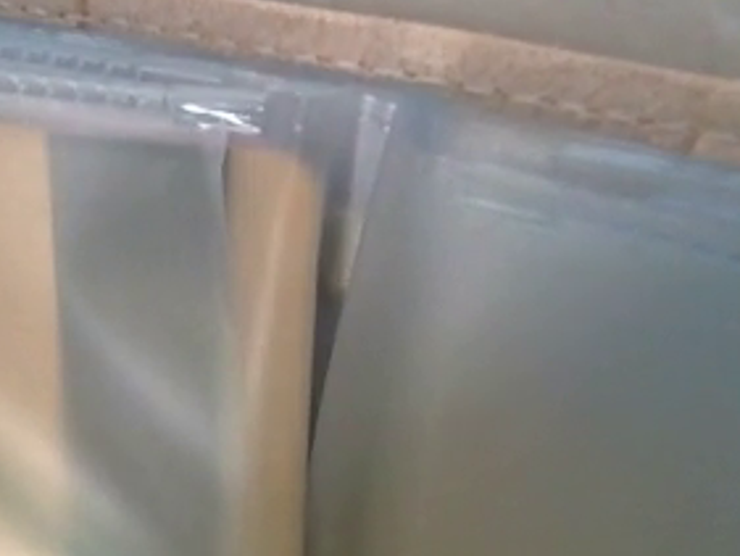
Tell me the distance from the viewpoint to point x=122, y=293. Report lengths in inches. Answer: 3.0
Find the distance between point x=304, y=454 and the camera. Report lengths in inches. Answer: 3.0
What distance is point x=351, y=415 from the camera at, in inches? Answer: 2.9
